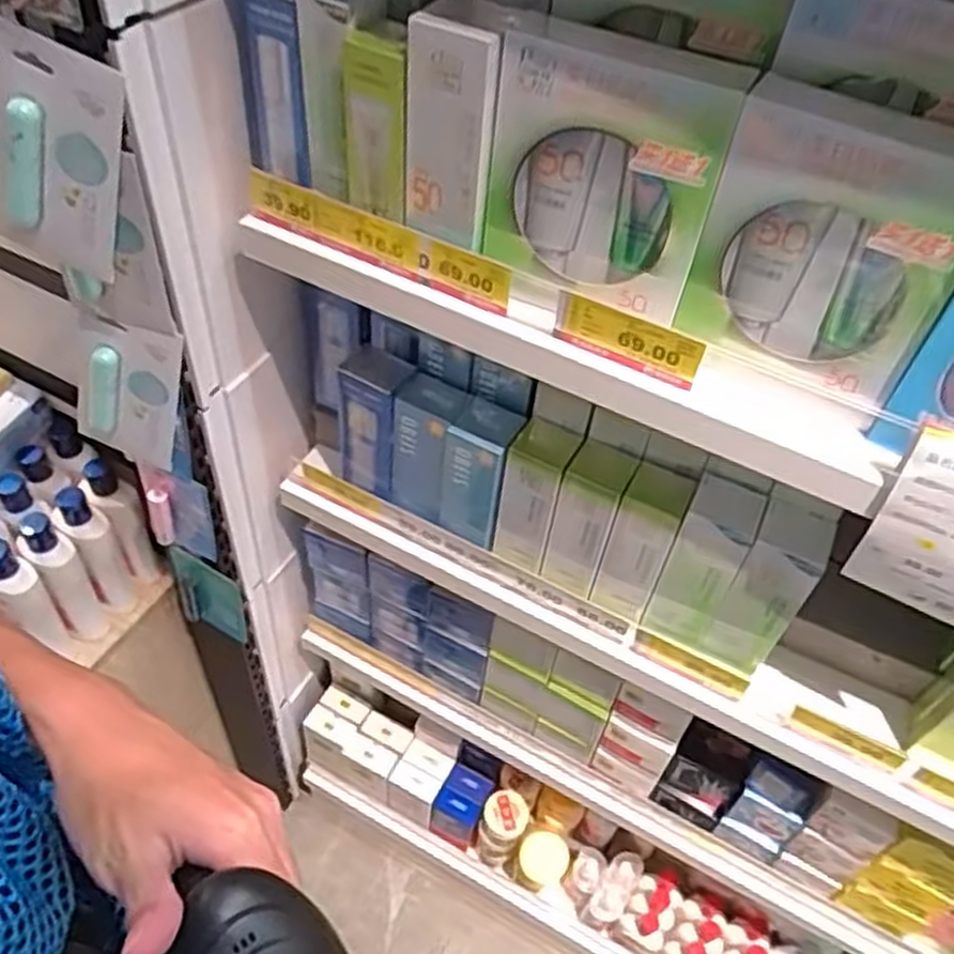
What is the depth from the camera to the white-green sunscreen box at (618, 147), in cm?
50.0
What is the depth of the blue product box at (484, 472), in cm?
73.7
